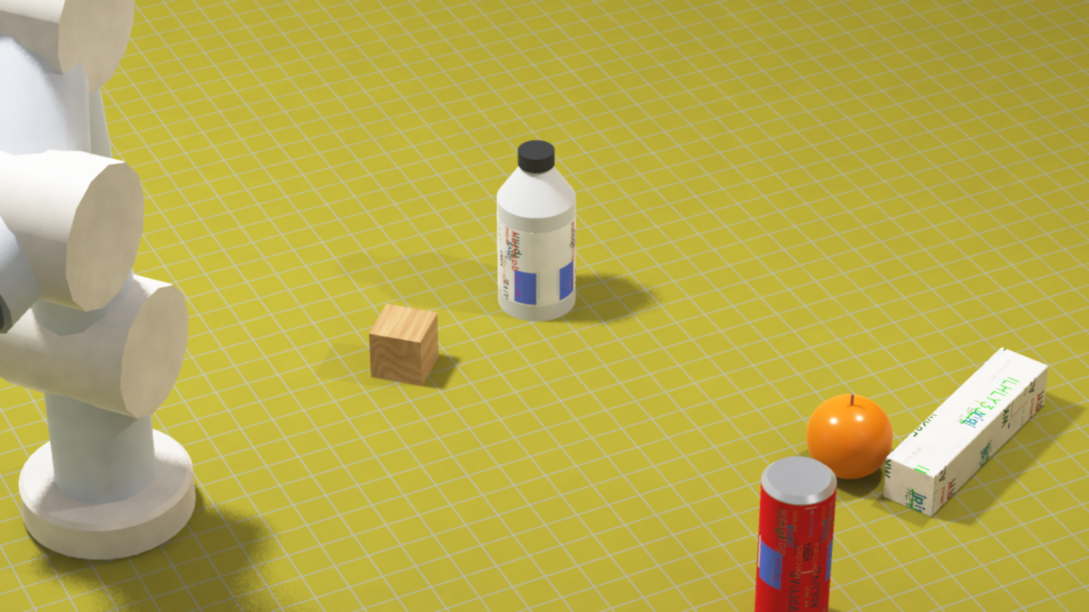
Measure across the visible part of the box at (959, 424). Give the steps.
Real size ≈ 5.4 cm
Edges: (941, 406), (990, 456)
Size in the image = √((990 - 941)² + (456 - 406)²) = 70 px
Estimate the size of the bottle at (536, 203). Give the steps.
Real size ≈ 15.5 cm
Edges: (536, 140), (536, 320)
Size in the image = 320 - 140 = 180 px
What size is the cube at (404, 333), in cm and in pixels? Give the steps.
Real size ≈ 6.0 cm
Edges: (397, 381), (409, 308)
Size in the image = √((409 - 397)² + (381 - 308)²) = 74 px
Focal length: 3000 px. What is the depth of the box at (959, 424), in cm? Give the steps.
Distance = focal length · real size / size in the image = 3000 · 5.4 / 70 = 231.4 cm
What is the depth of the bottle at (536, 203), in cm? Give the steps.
Distance = focal length · real size / size in the image = 3000 · 15.5 / 180 = 258.3 cm
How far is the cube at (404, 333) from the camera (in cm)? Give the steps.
Distance = focal length · real size / size in the image = 3000 · 6.0 / 74 = 243.2 cm
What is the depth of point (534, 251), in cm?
244.4
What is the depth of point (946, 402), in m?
2.326
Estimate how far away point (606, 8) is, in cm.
291.5
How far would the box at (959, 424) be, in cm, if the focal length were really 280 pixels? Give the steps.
Distance = focal length · real size / size in the image = 280 · 5.4 / 70 = 21.6 cm
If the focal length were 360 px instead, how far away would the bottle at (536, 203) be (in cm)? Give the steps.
Distance = focal length · real size / size in the image = 360 · 15.5 / 180 = 31.0 cm
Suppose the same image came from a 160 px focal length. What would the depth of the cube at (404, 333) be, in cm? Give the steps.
Distance = focal length · real size / size in the image = 160 · 6.0 / 74 = 13.0 cm
